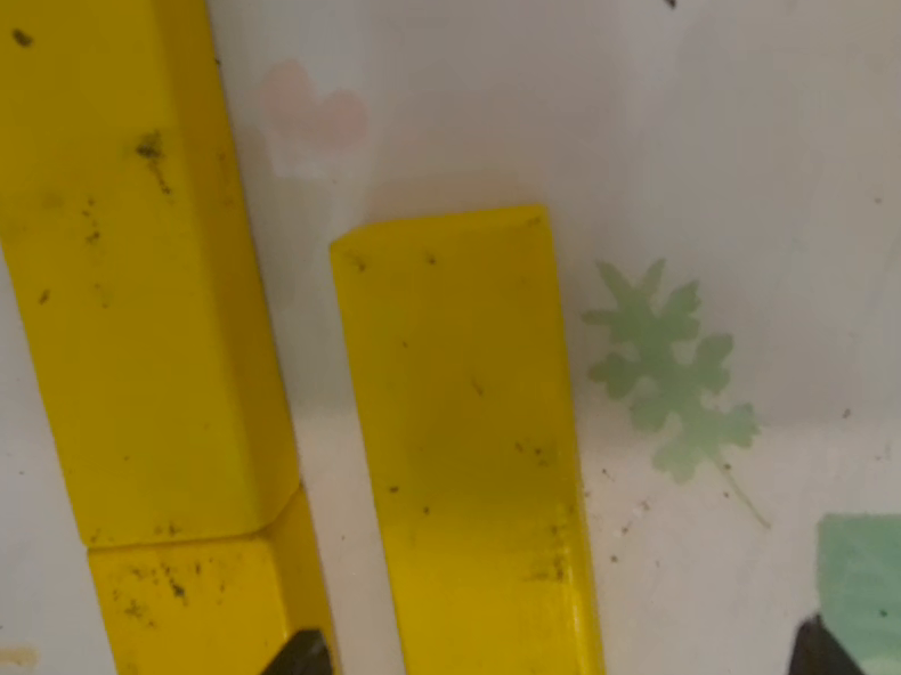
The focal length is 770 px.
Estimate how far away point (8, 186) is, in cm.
10.6
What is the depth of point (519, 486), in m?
0.111
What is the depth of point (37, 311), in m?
0.109
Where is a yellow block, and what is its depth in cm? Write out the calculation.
Pixel: (449, 284)
Opposite edges: (382, 533), (582, 508)
Span in pixels = sqrt((582 - 382)^2 + (533 - 508)^2) = 202 px
Actual span ≈ 3.0 cm
Depth = focal length * actual span / span in pixels = 770 * 3.0 / 202 = 11.4 cm
